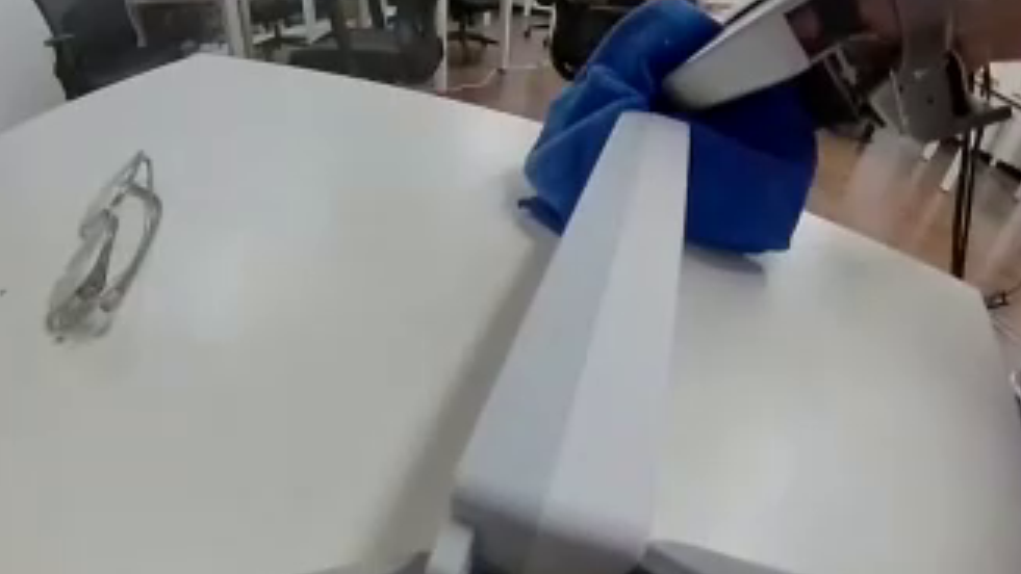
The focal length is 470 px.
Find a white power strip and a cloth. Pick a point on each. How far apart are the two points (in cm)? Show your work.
White power strip: at (579, 335), depth ≈ 9.9 cm
Cloth: at (732, 191), depth ≈ 21.1 cm
Difference across the image ≈ 10.8 cm
Depth difference = 21.1 - 9.9 = 11.2 cm
Straight-line distance = √(difference across the image² + depth difference²) = √(10.8² + 11.2²) = 15.6 cm
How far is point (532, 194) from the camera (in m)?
0.25
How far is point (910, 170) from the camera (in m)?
2.92
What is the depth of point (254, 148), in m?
0.27
